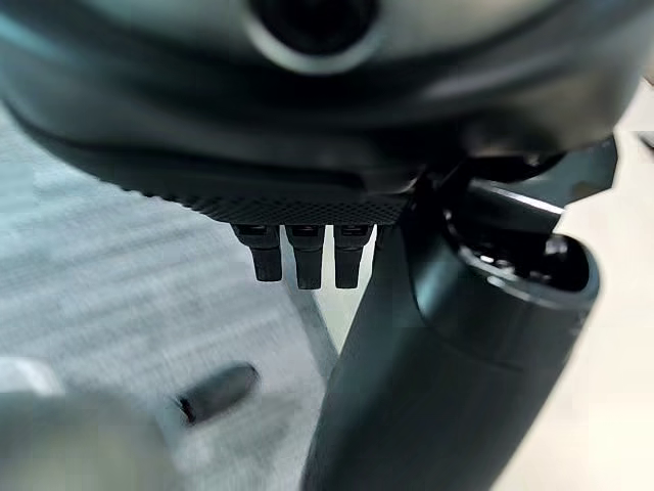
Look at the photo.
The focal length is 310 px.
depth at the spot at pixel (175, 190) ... 7.1 cm.
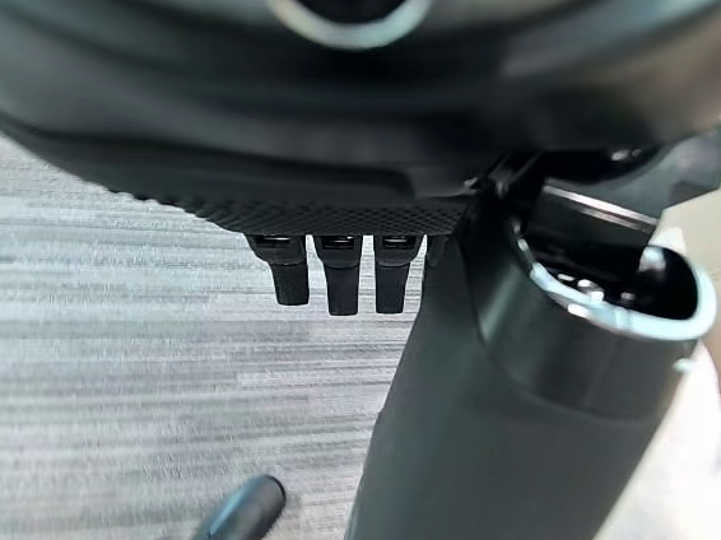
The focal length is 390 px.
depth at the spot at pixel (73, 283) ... 65.0 cm.
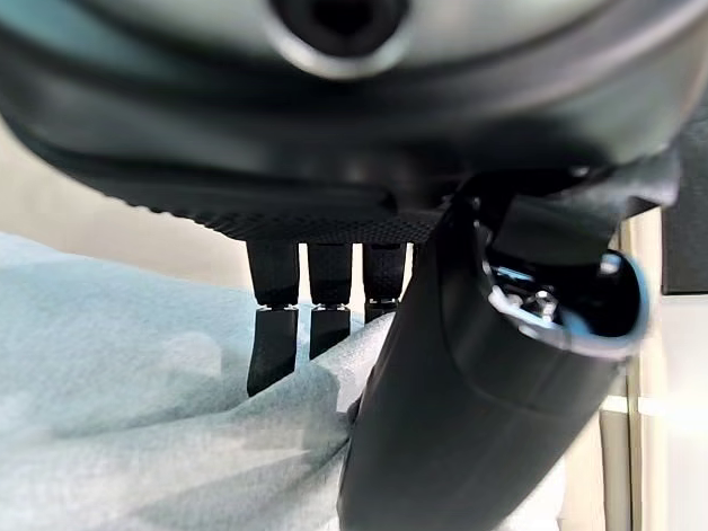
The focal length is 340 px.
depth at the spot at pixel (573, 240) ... 6.6 cm.
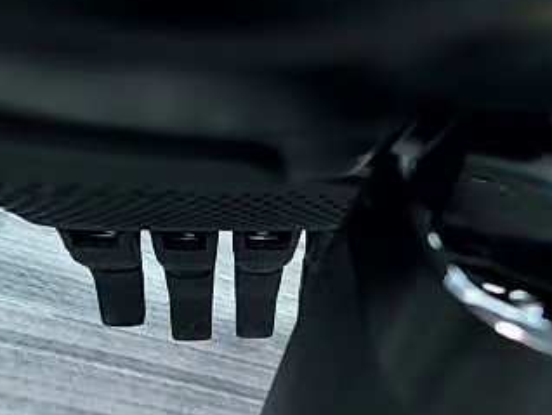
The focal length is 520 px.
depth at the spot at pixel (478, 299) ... 6.8 cm.
